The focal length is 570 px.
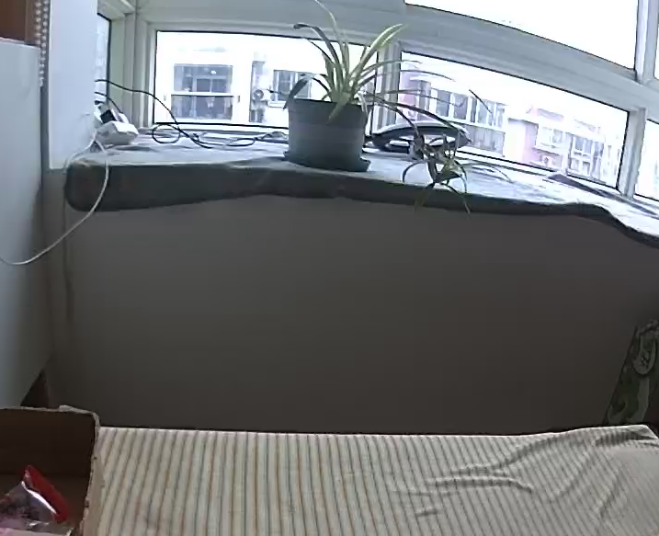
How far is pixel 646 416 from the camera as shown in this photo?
3.175 feet

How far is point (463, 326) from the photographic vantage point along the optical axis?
37.72 inches

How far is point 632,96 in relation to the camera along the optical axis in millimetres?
1661

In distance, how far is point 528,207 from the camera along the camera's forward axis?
919 mm

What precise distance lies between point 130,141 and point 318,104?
0.431 m

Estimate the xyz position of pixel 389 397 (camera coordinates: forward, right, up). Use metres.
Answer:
(0.973, 0.107, -0.224)

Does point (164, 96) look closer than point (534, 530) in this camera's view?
No

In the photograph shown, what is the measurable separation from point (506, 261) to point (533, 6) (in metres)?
1.117

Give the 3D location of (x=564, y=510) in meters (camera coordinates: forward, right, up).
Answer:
(0.449, 0.222, -0.204)

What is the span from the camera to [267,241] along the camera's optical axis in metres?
0.870

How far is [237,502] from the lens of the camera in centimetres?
40.7

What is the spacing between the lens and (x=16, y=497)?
315 mm

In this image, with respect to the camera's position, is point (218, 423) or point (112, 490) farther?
point (218, 423)

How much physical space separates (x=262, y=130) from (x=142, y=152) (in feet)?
1.981

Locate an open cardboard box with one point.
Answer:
(78,519)

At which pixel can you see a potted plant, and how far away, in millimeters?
[326,115], 899 millimeters

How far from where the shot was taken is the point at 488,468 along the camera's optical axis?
1.625 ft

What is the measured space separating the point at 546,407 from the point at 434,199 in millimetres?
486

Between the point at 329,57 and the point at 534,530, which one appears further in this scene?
the point at 329,57
